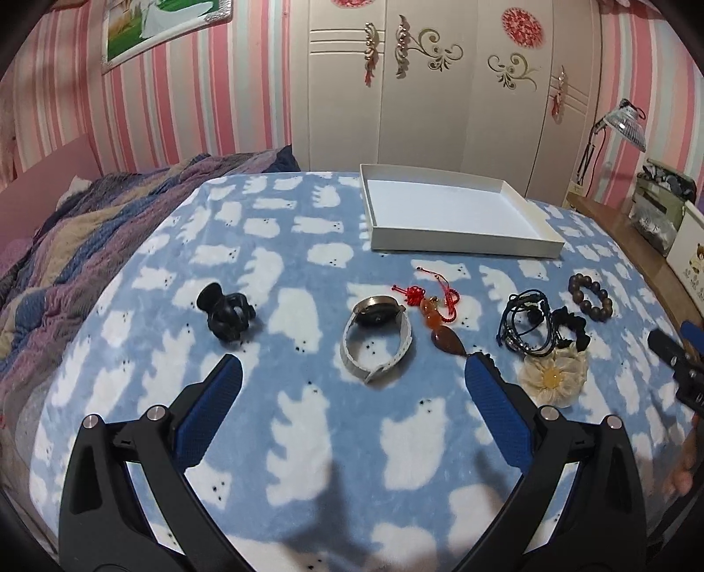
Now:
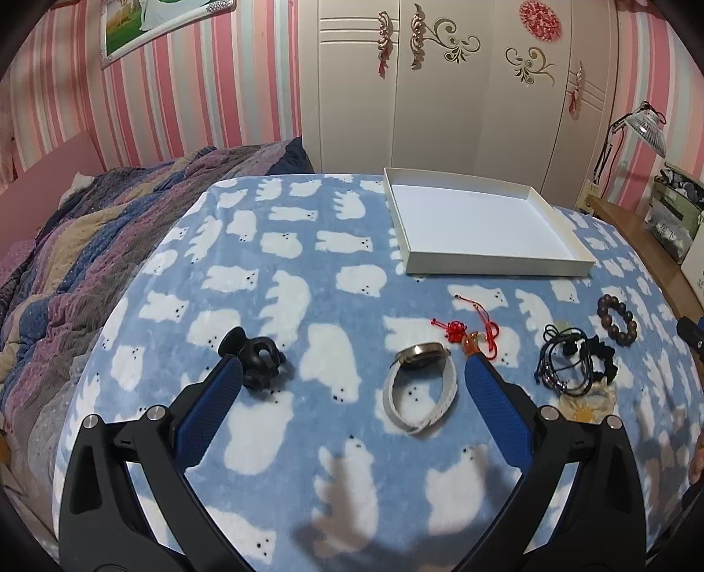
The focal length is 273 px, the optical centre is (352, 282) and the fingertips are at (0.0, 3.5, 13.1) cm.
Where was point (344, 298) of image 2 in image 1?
[313, 269]
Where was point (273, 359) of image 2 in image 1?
[244, 312]
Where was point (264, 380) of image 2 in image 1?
[235, 331]
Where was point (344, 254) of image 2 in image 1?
[317, 235]
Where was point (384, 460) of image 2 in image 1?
[339, 405]
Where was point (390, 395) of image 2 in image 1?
[344, 344]
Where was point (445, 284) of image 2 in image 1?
[409, 259]
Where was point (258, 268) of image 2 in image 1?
[240, 246]
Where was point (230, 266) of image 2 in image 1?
[216, 245]
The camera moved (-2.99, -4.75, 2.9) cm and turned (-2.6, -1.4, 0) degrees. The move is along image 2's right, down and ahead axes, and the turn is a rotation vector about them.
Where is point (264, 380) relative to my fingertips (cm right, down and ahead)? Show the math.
In image 1: (235, 331)
Lens distortion: too large to triangulate
Estimated depth: about 20.4 cm
Right of the camera: about -7.2 cm
Down from the camera: about 8.0 cm
Offset = (right, down, depth) - fingertips = (-7.2, 8.0, 20.4) - (0.0, 3.5, 13.1) = (-7.2, 4.5, 7.3) cm
Between the fingers? no
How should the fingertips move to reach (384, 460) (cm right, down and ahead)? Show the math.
In image 1: (339, 405)
Lens distortion: too large to triangulate
Estimated depth: about 17.6 cm
Right of the camera: about 2.5 cm
Down from the camera: about 13.7 cm
Offset = (right, down, depth) - fingertips = (2.5, 13.7, 17.6) - (0.0, 3.5, 13.1) = (2.5, 10.2, 4.5) cm
Between the fingers? no
